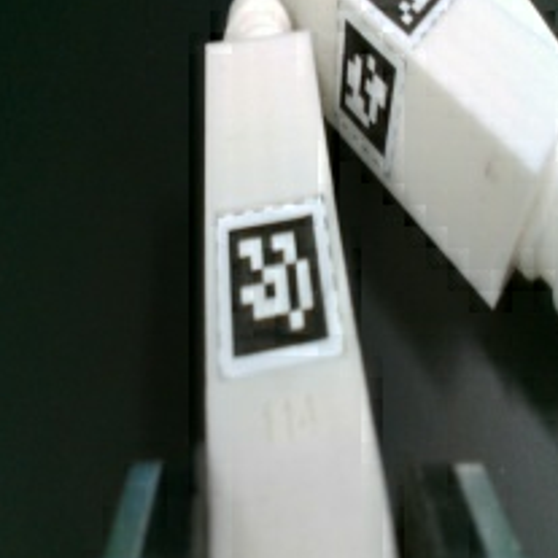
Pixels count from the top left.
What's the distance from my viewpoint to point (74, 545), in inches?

Looks like 4.0 inches.

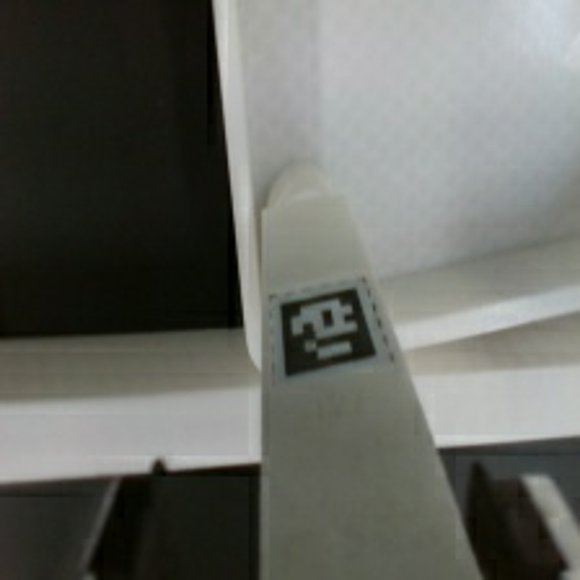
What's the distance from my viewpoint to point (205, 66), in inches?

Looks like 6.3 inches.

